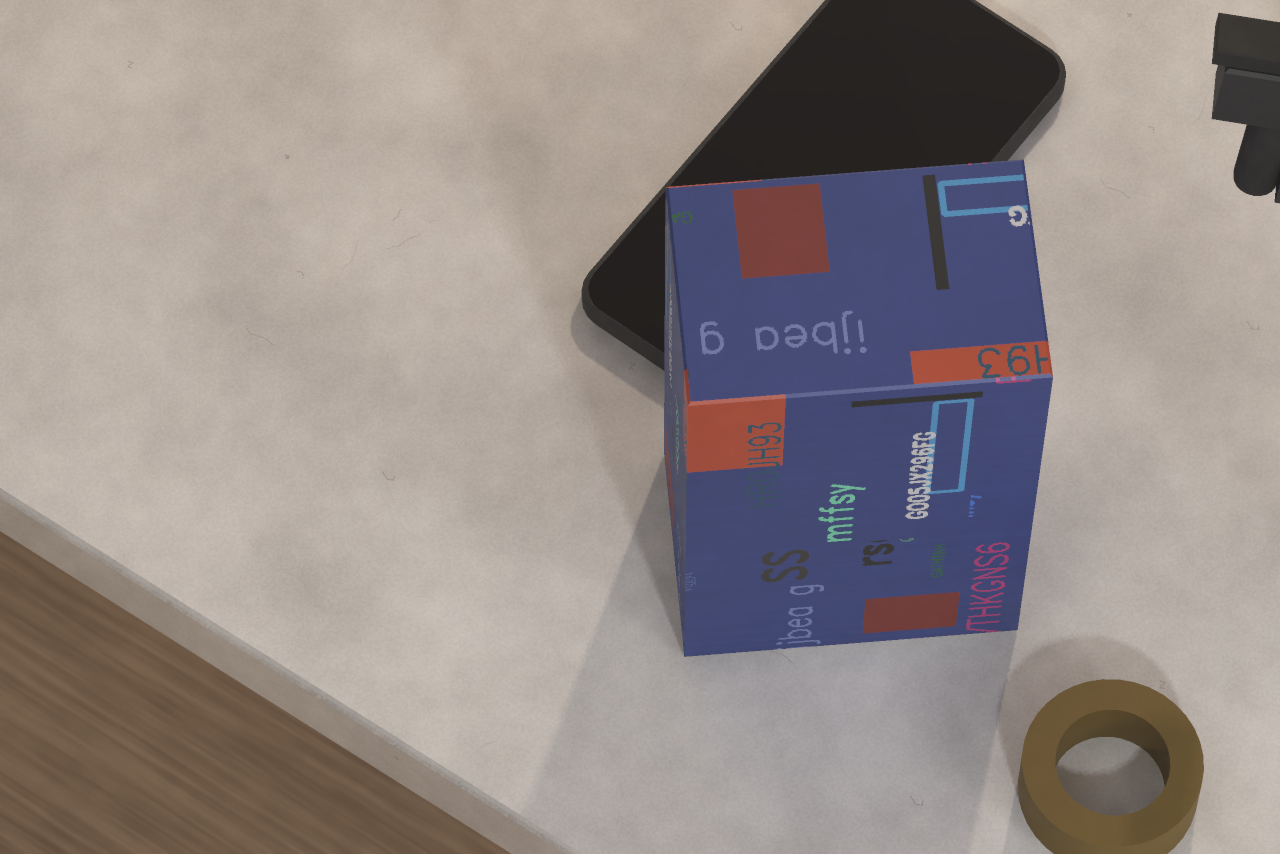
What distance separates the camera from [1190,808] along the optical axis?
1.573 m

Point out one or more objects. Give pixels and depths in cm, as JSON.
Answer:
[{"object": "box", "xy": [852, 405], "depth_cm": 148.0}]

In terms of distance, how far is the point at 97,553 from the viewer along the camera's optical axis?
163.1 cm

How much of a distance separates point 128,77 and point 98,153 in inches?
1.07

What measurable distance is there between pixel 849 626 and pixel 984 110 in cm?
17.6

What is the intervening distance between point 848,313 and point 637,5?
0.254 meters

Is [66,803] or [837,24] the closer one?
[837,24]

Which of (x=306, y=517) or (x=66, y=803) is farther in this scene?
(x=66, y=803)

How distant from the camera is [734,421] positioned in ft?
4.864

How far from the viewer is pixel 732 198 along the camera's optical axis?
1499 millimetres

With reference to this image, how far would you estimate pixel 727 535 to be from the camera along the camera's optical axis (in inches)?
60.80

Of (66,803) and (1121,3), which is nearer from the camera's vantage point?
(1121,3)

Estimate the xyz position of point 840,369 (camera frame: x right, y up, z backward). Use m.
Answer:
(0.052, 0.015, -1.476)

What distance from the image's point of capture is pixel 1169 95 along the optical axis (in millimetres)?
1697

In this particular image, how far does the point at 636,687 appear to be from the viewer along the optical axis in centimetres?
161.1

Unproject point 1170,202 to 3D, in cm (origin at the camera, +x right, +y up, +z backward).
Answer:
(15.7, 6.6, -168.1)

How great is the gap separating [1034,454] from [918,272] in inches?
2.51

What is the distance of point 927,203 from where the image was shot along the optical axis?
4.915ft
